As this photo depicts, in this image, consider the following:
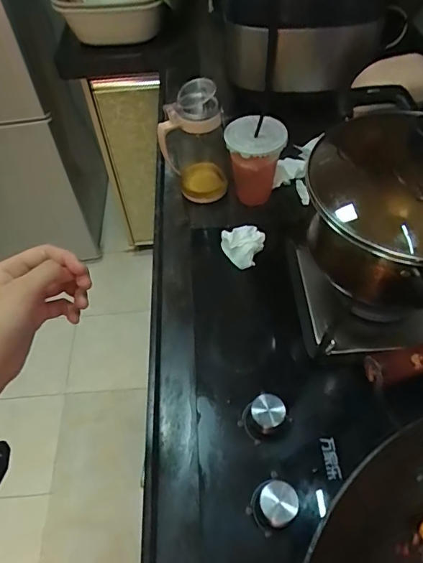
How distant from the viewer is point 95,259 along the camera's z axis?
1575 mm

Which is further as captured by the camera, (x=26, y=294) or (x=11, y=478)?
(x=11, y=478)

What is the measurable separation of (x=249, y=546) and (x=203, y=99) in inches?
22.20

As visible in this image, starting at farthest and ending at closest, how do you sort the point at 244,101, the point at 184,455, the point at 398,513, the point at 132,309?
the point at 132,309, the point at 244,101, the point at 184,455, the point at 398,513

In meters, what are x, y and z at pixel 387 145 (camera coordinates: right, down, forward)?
(0.209, -0.162, 0.525)

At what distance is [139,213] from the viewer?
4.739 ft

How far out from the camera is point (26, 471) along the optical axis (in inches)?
46.56

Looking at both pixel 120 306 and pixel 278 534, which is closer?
pixel 278 534

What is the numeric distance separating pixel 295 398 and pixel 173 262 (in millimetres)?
269

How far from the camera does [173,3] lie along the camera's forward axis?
1.09 m

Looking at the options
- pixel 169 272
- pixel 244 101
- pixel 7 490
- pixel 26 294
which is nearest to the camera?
pixel 26 294

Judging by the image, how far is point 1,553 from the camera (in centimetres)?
108.5

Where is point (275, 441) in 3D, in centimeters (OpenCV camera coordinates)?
(7.3, 18.5, 50.8)

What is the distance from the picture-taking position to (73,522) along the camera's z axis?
3.759 feet

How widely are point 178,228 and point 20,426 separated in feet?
2.82

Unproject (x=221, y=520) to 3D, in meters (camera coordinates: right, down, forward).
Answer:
(0.011, 0.254, 0.467)

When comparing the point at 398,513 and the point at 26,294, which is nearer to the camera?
the point at 26,294

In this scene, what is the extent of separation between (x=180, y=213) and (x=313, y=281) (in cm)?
25.1

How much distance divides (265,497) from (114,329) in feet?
3.47

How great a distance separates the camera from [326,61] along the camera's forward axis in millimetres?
800

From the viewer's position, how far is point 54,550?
1.10 meters

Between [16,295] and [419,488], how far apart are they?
35.4 centimetres

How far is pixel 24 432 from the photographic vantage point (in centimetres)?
123.0
